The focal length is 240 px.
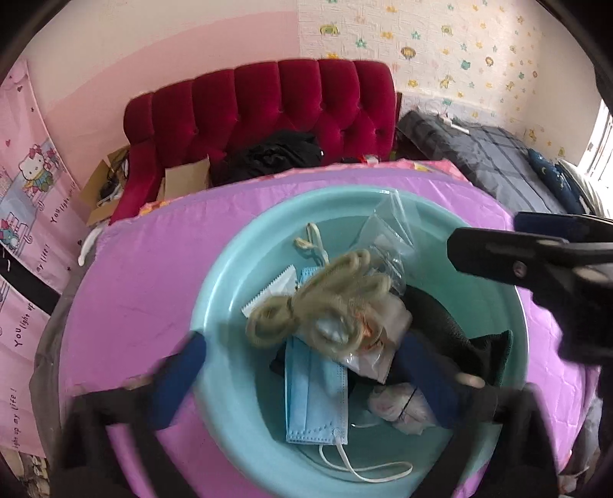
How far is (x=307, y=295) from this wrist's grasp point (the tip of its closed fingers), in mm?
36

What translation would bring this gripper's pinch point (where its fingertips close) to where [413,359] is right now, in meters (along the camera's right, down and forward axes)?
(0.052, 0.009, -0.036)

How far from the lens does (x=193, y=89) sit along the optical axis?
69.2cm

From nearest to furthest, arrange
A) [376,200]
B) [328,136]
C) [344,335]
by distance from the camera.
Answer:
[344,335] < [376,200] < [328,136]

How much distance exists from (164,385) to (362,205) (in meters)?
0.212

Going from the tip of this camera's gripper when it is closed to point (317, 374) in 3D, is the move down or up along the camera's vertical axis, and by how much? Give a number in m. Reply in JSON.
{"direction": "down", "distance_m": 0.054}

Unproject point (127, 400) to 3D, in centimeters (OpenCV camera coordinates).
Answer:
(-6.3, 4.8, 5.6)

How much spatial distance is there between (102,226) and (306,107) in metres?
1.008

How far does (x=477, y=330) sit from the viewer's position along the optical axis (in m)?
0.174

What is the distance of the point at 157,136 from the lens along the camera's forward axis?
0.759 metres

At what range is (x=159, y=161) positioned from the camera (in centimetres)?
82.2

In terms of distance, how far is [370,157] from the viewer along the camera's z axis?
1015mm

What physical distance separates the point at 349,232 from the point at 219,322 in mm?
149

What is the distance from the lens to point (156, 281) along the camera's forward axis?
26.7 cm

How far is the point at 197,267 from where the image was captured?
27.9 cm

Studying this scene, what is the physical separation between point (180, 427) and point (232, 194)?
33.1 centimetres

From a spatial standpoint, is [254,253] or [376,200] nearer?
[254,253]

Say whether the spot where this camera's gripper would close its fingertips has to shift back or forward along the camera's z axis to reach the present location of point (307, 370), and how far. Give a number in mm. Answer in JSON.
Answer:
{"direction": "forward", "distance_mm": 47}

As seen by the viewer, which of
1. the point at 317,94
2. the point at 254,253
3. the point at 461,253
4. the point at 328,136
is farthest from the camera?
the point at 328,136

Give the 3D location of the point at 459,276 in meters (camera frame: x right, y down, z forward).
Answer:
(0.157, 0.011, 0.198)

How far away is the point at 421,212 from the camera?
20.6cm

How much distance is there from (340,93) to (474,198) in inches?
31.28

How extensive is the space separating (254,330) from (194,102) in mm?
999

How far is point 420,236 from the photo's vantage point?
216mm

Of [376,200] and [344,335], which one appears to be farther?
[376,200]

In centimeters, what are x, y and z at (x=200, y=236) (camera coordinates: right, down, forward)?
(-14.2, -3.9, 30.6)

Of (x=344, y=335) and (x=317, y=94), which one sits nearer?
(x=344, y=335)
